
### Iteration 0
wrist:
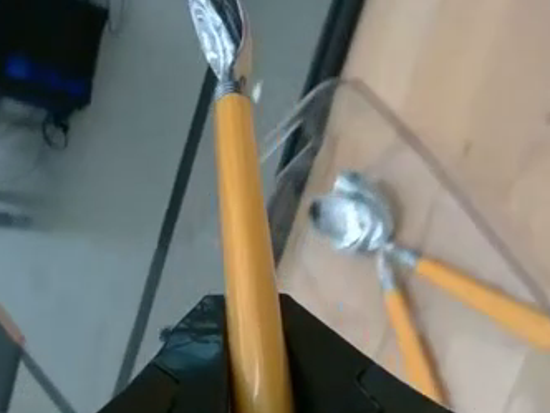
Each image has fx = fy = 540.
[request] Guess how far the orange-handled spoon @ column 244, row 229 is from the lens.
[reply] 9.3 cm
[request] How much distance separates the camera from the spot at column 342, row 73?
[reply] 47.7 cm
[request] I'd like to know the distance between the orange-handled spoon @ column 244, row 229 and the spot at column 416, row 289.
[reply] 32.9 cm
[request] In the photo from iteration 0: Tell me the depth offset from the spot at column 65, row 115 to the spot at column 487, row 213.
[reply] -213.9 cm

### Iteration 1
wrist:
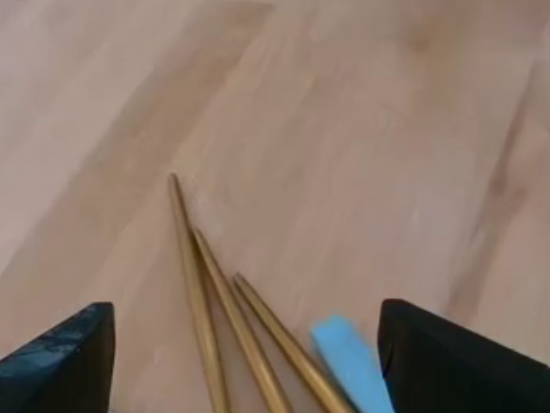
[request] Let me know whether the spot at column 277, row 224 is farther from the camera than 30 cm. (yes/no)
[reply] No
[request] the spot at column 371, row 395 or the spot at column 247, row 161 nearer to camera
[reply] The spot at column 371, row 395
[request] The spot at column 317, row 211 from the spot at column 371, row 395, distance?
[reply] 8.3 cm
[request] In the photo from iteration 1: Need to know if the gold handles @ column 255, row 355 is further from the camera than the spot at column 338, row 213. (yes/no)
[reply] No
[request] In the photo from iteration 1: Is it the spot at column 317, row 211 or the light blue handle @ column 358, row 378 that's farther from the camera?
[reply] The spot at column 317, row 211
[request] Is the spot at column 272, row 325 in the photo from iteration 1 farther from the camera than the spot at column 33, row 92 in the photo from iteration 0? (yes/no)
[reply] No
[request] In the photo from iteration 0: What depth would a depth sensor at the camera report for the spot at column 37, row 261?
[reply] 259.5 cm
